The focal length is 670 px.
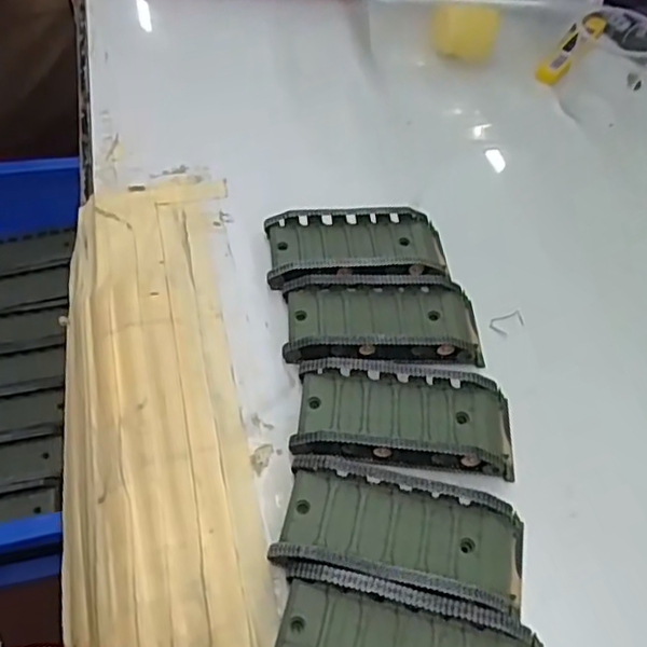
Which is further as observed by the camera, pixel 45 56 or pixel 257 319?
pixel 45 56

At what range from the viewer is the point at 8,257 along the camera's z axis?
25.14 inches

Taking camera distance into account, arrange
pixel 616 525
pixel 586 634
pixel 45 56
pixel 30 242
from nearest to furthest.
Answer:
pixel 586 634 < pixel 616 525 < pixel 30 242 < pixel 45 56

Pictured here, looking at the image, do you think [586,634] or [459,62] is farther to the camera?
[459,62]

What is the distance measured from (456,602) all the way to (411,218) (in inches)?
8.16

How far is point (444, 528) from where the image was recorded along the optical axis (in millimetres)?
265

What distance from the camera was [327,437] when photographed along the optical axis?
0.28m

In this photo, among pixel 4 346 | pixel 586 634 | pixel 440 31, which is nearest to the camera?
pixel 586 634

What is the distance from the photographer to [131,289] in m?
0.34

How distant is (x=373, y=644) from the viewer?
0.24 meters

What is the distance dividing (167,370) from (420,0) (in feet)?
1.06

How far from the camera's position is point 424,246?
36.5 centimetres

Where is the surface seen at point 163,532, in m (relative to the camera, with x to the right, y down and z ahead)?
(-0.062, 0.081, 0.260)

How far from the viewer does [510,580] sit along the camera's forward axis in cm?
26.0

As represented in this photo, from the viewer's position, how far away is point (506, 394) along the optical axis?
0.32 m

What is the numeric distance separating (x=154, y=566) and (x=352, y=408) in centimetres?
10.5

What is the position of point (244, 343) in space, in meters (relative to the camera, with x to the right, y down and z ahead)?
(-0.039, 0.010, 0.332)

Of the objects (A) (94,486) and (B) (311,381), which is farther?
(B) (311,381)

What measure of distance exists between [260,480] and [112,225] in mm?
173

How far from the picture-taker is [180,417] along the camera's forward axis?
0.29 metres

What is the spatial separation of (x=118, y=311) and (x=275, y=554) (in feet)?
0.47

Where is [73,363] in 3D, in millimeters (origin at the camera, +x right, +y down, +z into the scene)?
(-120, 19, 322)

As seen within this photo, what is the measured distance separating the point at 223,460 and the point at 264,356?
0.06m
